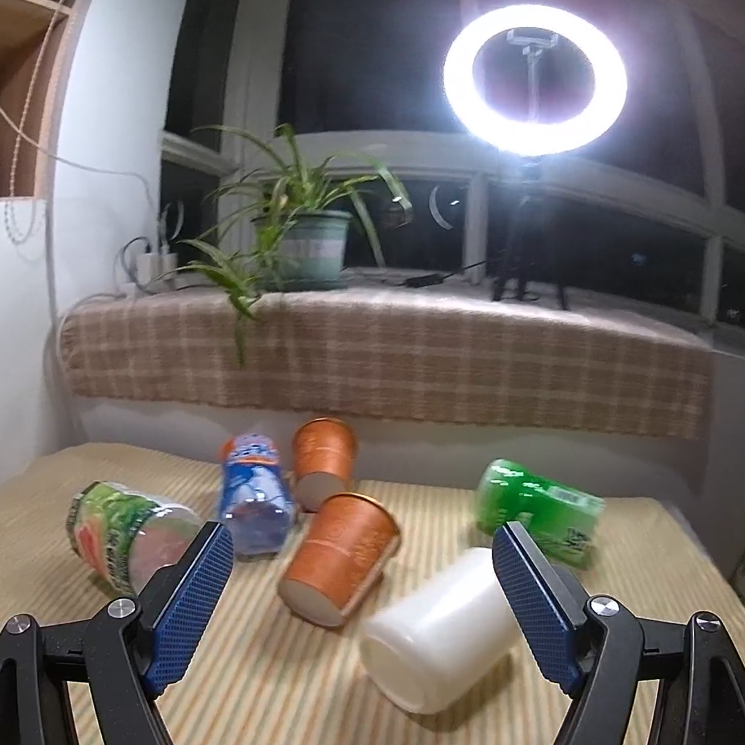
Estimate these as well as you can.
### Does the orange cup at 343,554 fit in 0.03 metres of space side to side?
no

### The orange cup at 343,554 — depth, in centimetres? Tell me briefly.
Measured from the camera, the orange cup at 343,554 is 25.5 centimetres away.

